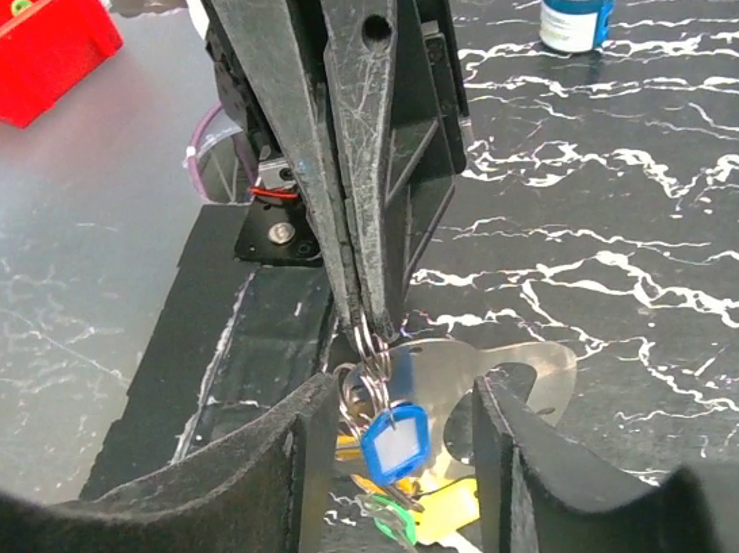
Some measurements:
Query: Flicking between left and right images of a stereo camera here, which would appear to jump less: the blue key at (394,441) or the yellow key at (462,506)?
Result: the yellow key
Query: Does the blue key at (394,441) fall short of being as far from the camera as the yellow key at (462,506)?
Result: yes
